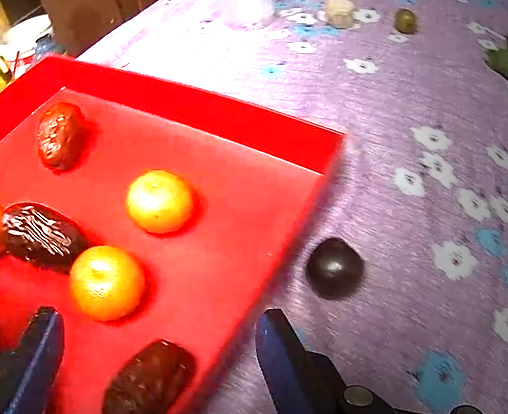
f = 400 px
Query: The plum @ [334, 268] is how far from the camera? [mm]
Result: Roughly 176 mm.
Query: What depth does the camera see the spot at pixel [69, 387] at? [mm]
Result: The camera is 154 mm from the spot at pixel [69, 387].
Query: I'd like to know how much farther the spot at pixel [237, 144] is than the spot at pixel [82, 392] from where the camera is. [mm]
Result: Around 96 mm deeper.
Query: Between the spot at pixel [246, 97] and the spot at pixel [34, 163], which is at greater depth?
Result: It's the spot at pixel [246, 97].
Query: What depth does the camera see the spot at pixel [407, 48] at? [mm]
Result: It's roughly 330 mm from the lens.
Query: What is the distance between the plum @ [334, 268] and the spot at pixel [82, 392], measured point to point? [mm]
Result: Around 125 mm.
